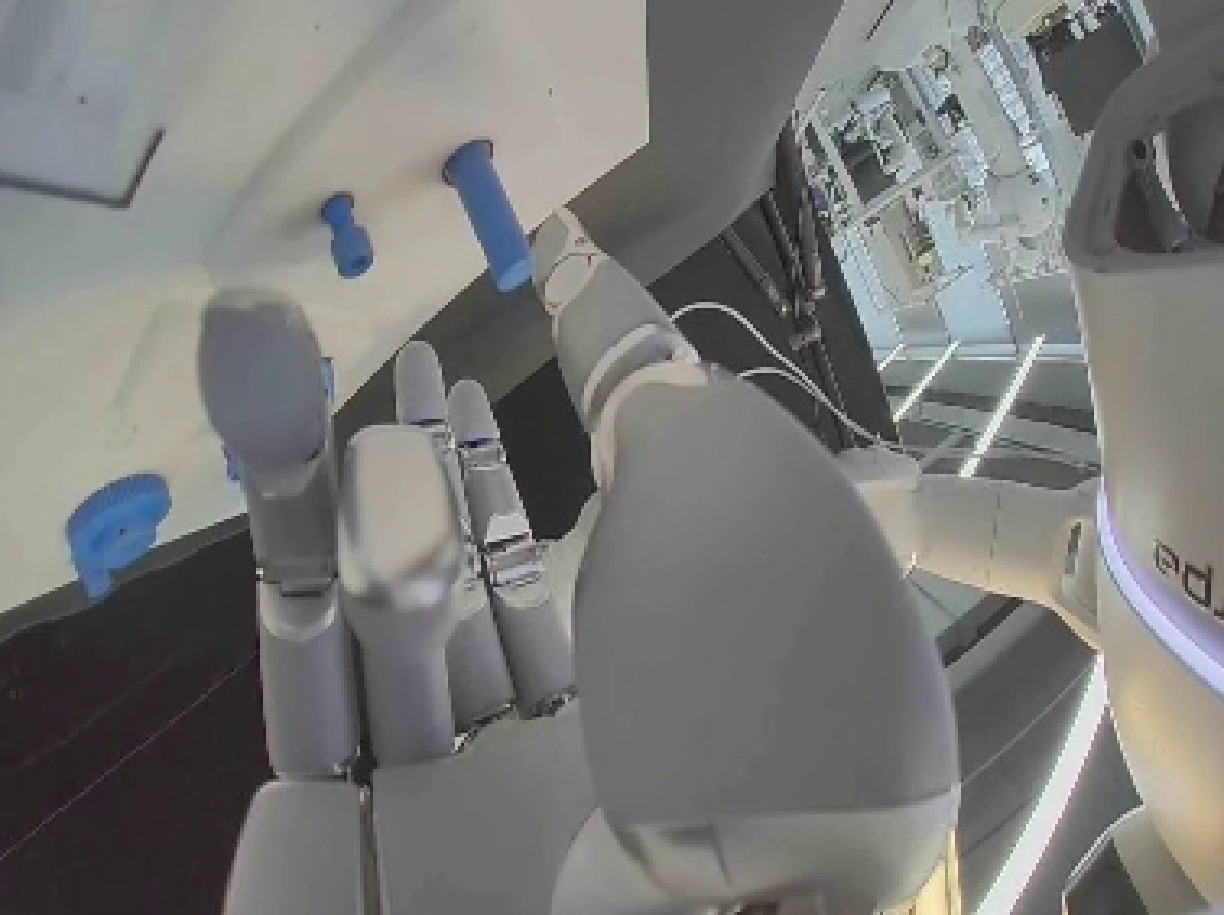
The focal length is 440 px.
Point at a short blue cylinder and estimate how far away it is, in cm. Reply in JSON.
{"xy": [469, 170], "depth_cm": 13.5}
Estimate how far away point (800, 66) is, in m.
0.24
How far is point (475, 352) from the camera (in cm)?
39.2
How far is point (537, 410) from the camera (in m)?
0.70
